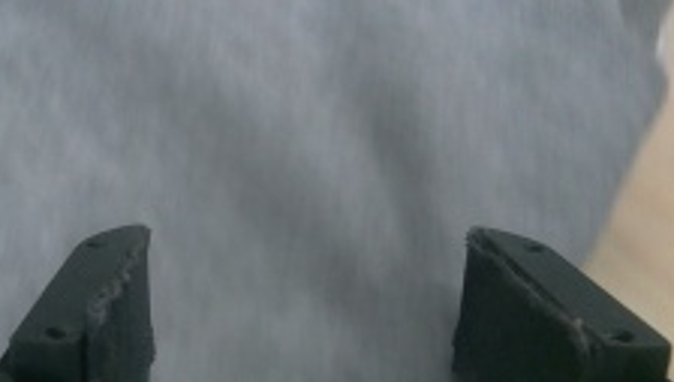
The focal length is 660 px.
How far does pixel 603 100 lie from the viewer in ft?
0.603

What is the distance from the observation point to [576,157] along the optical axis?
0.173 m

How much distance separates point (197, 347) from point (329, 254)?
0.129ft

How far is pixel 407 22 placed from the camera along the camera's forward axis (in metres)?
0.185

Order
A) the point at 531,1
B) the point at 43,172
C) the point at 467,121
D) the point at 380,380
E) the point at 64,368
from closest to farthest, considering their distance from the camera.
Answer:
the point at 64,368 → the point at 380,380 → the point at 43,172 → the point at 467,121 → the point at 531,1

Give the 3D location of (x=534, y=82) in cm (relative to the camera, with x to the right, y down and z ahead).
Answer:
(5.1, -2.8, 18.2)

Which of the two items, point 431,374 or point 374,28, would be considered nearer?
point 431,374

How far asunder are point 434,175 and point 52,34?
0.106 m

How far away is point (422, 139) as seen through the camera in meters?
0.166

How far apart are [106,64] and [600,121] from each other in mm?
128

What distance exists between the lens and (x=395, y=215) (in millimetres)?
154

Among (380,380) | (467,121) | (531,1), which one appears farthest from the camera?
(531,1)

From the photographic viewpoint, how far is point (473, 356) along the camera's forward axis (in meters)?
0.103

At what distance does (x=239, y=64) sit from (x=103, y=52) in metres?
0.036

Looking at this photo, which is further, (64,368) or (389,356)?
(389,356)

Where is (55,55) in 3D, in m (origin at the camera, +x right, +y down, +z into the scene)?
(-0.074, -0.036, 0.166)

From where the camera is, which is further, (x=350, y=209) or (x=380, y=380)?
(x=350, y=209)

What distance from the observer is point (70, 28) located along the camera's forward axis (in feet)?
0.556

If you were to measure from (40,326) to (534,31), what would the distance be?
161 millimetres

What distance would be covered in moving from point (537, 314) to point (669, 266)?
9.8 cm

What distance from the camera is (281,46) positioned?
0.176 meters

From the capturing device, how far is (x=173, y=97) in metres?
0.163

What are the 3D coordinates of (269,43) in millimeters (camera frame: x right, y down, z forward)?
(-19, -39, 176)
